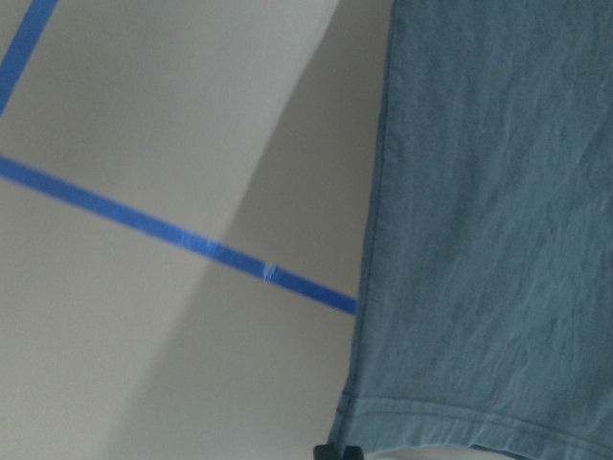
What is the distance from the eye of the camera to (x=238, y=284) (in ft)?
0.823

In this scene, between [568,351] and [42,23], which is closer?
[42,23]

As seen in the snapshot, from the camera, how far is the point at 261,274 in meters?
0.254

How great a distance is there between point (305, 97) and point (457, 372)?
183 millimetres

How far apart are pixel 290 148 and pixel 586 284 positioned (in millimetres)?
215

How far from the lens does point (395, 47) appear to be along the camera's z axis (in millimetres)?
242

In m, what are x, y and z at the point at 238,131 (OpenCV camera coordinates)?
(-0.039, -0.056, 0.249)

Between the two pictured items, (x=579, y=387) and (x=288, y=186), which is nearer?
(x=288, y=186)

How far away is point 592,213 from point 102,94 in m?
0.303

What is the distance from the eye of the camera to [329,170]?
26.2cm

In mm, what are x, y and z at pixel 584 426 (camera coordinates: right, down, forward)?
(186, 130, 297)

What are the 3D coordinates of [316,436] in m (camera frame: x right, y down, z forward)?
(0.006, 0.122, 0.266)

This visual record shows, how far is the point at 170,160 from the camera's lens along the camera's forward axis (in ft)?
0.788

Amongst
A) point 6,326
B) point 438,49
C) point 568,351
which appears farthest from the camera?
point 568,351

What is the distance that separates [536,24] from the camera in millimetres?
265

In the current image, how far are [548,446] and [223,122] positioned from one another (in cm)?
29.0

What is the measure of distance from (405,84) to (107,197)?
0.169 m

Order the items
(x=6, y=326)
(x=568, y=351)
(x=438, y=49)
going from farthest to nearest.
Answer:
(x=568, y=351), (x=438, y=49), (x=6, y=326)

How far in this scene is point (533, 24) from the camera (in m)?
0.265

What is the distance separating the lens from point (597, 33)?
0.915 ft

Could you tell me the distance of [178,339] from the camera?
0.798ft

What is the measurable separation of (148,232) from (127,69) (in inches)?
3.38

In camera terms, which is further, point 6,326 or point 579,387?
point 579,387
